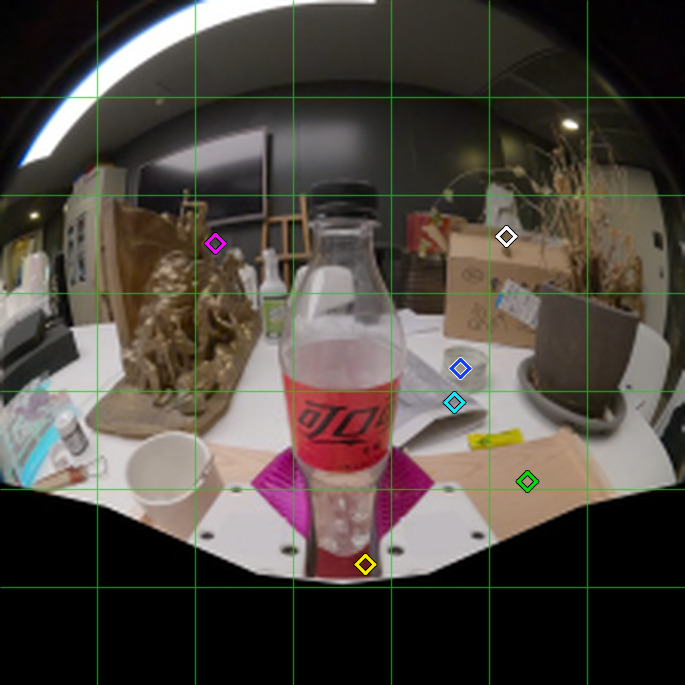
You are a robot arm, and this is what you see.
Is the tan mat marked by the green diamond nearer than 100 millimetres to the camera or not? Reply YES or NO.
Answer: NO.
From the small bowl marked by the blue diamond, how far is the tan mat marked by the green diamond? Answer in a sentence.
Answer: The straight-line distance between the small bowl marked by the blue diamond and the tan mat marked by the green diamond is 225 millimetres.
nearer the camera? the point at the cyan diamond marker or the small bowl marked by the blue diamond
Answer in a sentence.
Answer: Out of the point at the cyan diamond marker and the small bowl marked by the blue diamond, closest to the camera is the point at the cyan diamond marker.
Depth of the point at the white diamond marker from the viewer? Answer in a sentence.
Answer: From where the picture was taken, the point at the white diamond marker is about 630 millimetres away.
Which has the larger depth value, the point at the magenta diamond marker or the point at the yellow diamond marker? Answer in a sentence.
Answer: Of the point at the magenta diamond marker and the point at the yellow diamond marker, the more remote from the camera is the point at the magenta diamond marker.
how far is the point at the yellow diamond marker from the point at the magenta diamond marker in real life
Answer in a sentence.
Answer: The point at the magenta diamond marker and the point at the yellow diamond marker sit about 2493 millimetres from each other.
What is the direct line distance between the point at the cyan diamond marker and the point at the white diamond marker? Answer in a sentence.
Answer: The distance separating the point at the cyan diamond marker and the point at the white diamond marker is roughly 572 millimetres.
